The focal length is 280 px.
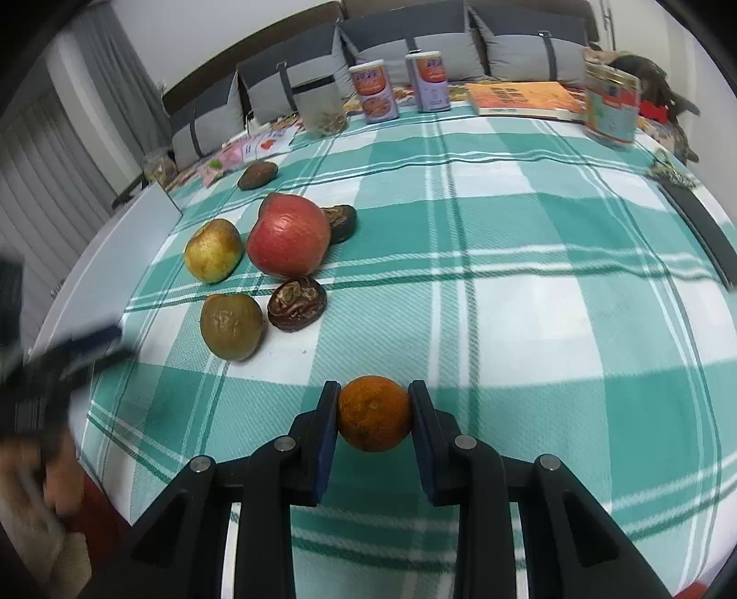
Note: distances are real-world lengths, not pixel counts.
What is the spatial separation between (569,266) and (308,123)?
0.504 metres

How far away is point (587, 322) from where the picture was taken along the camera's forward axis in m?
0.139

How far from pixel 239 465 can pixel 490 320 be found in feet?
0.490

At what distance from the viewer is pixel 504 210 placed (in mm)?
211

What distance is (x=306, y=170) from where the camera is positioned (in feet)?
1.192

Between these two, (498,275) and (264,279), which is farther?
(264,279)

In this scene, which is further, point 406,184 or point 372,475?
point 406,184

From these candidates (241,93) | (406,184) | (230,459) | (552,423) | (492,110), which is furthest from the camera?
(241,93)

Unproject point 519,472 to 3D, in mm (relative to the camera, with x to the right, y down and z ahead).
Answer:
(42, 45, 64)

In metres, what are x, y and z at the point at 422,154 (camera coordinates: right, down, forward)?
(0.061, -0.201, 0.306)

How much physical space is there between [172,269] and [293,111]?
1.146m

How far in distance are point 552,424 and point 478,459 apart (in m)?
0.083

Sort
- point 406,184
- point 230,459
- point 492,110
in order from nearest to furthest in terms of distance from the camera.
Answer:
point 230,459, point 406,184, point 492,110

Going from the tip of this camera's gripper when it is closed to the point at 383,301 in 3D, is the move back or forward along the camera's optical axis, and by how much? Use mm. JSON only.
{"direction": "forward", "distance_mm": 62}

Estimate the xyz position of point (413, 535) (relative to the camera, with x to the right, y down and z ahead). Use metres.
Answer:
(0.020, 0.105, 0.106)

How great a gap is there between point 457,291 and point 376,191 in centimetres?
15.7

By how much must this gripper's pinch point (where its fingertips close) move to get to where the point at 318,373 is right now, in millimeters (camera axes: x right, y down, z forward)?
(-35, -1, 44)

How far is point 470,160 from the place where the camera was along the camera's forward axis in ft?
0.892

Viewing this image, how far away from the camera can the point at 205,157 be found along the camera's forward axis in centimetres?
117.7

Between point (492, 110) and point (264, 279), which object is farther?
point (492, 110)

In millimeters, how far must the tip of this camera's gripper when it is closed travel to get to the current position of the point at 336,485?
56

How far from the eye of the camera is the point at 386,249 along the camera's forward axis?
0.220 m

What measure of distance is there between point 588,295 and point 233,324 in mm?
235

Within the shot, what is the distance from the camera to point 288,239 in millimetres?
183

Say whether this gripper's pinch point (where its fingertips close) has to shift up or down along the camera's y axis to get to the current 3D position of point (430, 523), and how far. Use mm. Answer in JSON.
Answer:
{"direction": "down", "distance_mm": 62}

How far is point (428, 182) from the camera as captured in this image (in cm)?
26.1

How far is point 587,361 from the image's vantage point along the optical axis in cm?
12.7
